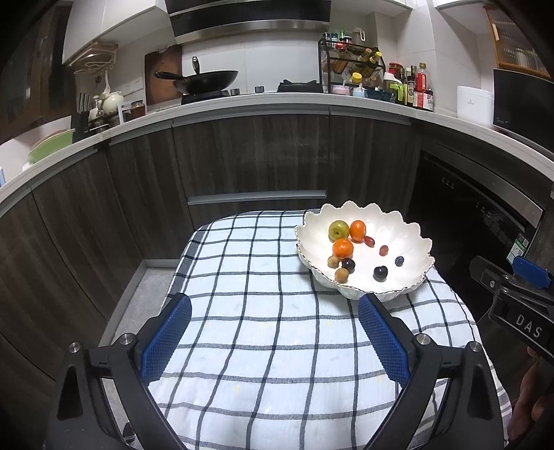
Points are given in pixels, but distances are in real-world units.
How distant is the spot at pixel (381,328) from the spot at pixel (149,87)?
Answer:
154 centimeters
46 centimeters: is the spot at pixel (130,115) farther than that from the camera? Answer yes or no.
Answer:
Yes.
how far away is the spot at pixel (130,115) from the spot at pixel (431,298)
Answer:
Just about 161 centimeters.
What's the camera depth reading for the spot at pixel (149,87)?
Answer:
Approximately 92 centimeters.
